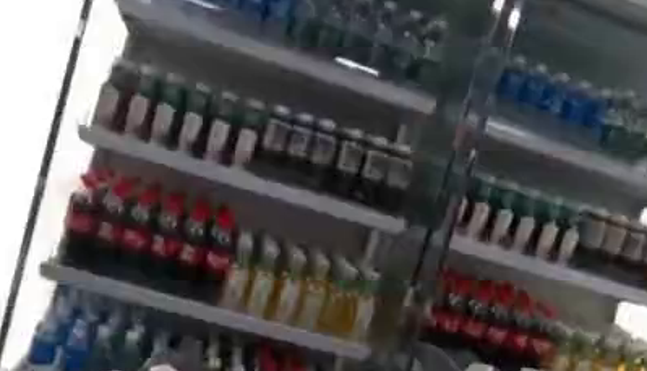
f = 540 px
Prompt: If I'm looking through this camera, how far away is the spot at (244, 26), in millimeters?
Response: 1466 mm

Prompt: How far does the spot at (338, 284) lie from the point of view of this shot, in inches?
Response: 57.9 in

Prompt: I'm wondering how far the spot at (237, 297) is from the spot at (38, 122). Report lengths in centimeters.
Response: 106.2 cm

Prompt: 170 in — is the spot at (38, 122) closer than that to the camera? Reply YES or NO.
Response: YES

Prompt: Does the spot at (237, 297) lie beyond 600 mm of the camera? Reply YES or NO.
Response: YES

